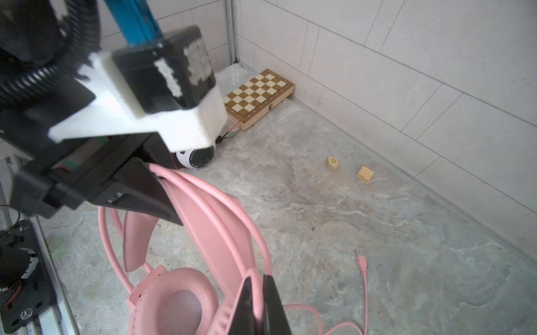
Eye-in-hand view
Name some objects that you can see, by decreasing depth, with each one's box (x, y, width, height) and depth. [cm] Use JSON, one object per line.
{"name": "small wooden block", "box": [327, 156, 12, 15], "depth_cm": 48.9}
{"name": "small wooden block", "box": [357, 166, 17, 17], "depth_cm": 47.3}
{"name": "pink cable", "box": [149, 164, 99, 113], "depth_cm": 13.8}

